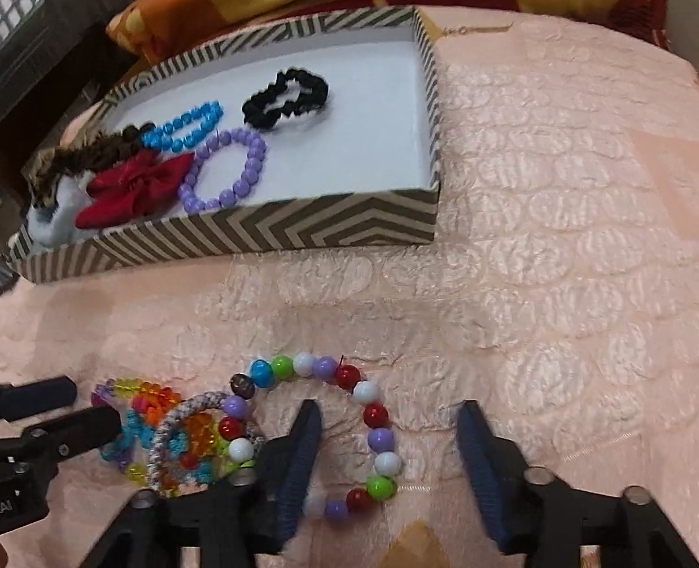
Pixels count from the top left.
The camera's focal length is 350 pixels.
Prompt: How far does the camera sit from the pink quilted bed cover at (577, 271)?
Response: 5.3 inches.

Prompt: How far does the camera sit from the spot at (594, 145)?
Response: 6.6 inches.

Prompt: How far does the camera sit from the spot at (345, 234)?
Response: 5.7 inches.

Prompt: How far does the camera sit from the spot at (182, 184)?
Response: 7.5 inches.

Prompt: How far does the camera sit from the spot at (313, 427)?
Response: 4.2 inches.

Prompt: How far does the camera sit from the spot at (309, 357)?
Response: 5.2 inches.

